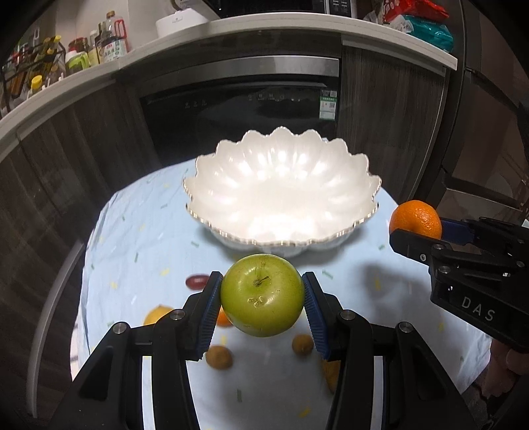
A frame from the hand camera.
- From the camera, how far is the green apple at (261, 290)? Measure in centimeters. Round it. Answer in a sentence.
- The depth of the green apple at (261, 290) is 9 cm.
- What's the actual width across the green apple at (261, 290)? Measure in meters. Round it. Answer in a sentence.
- To grasp the green apple at (261, 290), the gripper must open about 0.04 m.
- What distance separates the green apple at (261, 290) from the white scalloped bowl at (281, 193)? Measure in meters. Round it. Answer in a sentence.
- A straight line from the green apple at (261, 290) to the white scalloped bowl at (281, 193) would be 0.26 m long.
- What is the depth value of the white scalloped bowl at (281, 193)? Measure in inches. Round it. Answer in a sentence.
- The white scalloped bowl at (281, 193) sits 13 in from the camera.
